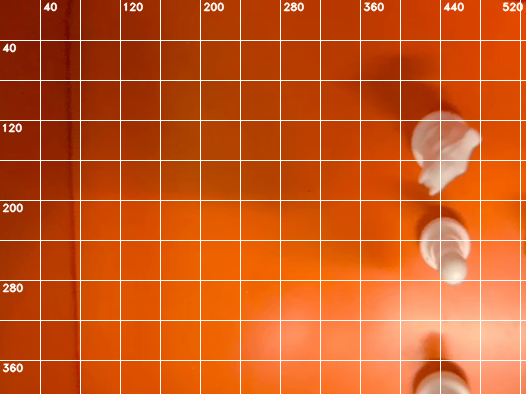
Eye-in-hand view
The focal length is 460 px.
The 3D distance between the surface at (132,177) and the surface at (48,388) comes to 66 mm.
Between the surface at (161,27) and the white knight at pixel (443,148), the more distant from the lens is the surface at (161,27).
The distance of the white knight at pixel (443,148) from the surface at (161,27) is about 89 mm.
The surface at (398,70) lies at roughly 128 mm from the camera.
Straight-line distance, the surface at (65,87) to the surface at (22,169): 27 mm.
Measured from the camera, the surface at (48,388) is 168 mm away.
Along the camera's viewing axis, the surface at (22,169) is 143 mm out.
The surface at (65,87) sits 155 mm from the camera.
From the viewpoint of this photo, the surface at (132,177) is 159 mm away.
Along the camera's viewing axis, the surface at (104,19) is 148 mm out.
